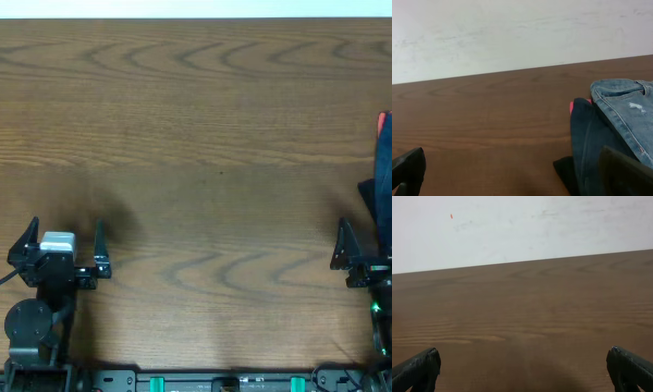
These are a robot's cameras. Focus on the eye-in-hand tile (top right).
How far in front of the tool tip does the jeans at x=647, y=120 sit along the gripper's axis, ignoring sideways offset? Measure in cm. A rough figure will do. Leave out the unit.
15
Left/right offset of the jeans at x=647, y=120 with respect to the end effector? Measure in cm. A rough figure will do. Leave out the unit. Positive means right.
20
